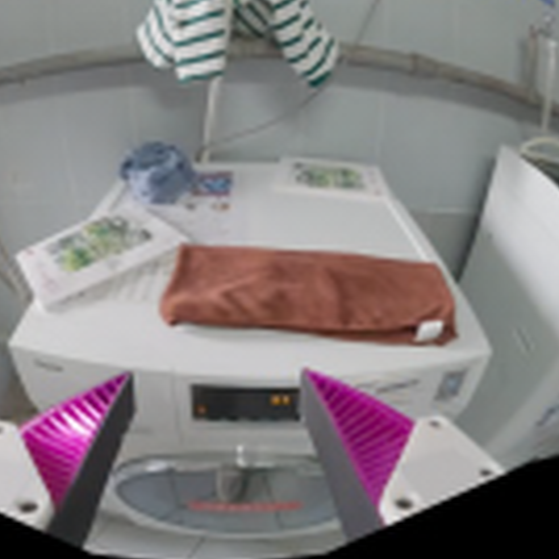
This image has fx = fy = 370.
Operator: Compute the depth of the point at <177, 93> in camera coordinates. Answer in inches. A rough figure will do.
Robot: 29 in
Operator: Straight-line distance, the point at <244, 14> to the point at <427, 6> in inches? A rough figure will do.
Robot: 18 in
Operator: Determine the distance from the point at <440, 302> to the point at <214, 331>. Answer in inches. A rough figure will do.
Robot: 11 in
Operator: depth of the point at <440, 302>
Answer in inches. A rough figure will do.
Robot: 17 in
Operator: What is the Euclidean distance between the point at <127, 35> and the point at <156, 56> in inches? A rough figure will do.
Robot: 7 in
